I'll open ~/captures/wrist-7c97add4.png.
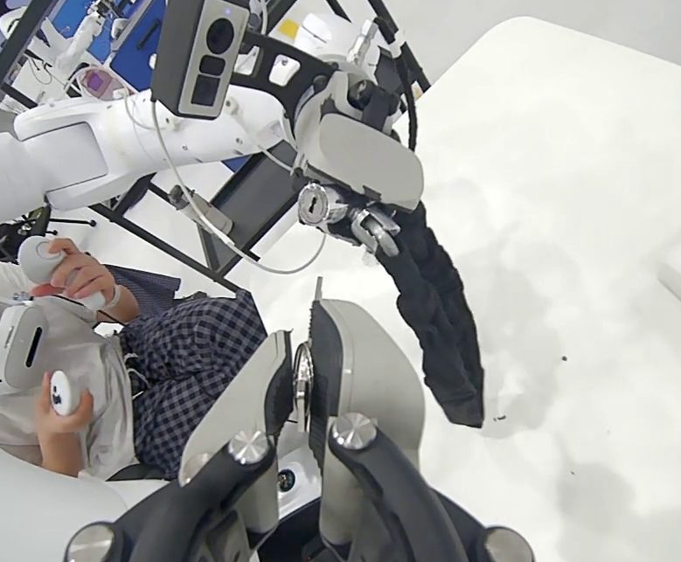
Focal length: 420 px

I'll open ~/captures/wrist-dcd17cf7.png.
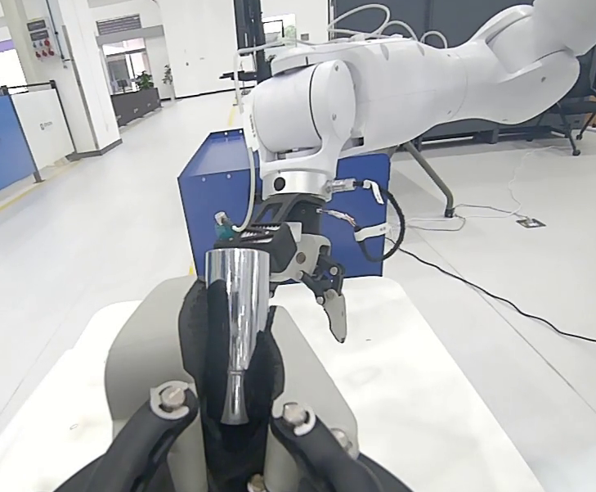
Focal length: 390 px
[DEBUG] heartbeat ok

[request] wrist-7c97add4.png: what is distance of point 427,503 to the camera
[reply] 2.8 inches
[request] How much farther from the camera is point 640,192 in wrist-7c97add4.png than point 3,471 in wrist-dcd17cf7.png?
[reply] 3.8 inches
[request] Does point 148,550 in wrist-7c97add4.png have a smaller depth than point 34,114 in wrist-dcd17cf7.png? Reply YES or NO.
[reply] YES
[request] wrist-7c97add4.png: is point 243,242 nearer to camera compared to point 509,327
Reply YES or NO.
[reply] NO
